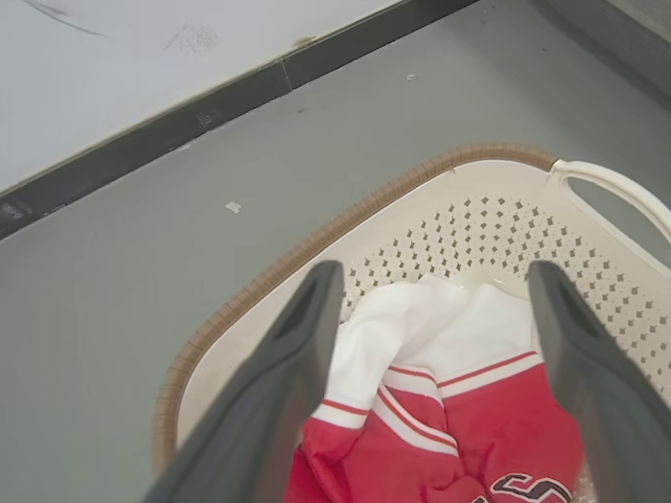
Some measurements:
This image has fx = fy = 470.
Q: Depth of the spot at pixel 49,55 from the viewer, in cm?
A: 43.4 cm
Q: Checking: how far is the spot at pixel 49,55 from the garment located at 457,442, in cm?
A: 44.9 cm
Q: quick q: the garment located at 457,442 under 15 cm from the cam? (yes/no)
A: No
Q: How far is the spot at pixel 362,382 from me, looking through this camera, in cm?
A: 31.6 cm
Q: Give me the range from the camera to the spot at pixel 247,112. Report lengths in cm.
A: 56.3 cm
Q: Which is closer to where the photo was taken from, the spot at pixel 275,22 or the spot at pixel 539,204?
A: The spot at pixel 539,204
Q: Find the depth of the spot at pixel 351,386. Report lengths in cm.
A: 31.6 cm
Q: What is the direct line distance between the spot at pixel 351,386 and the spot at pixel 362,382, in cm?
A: 0.8 cm
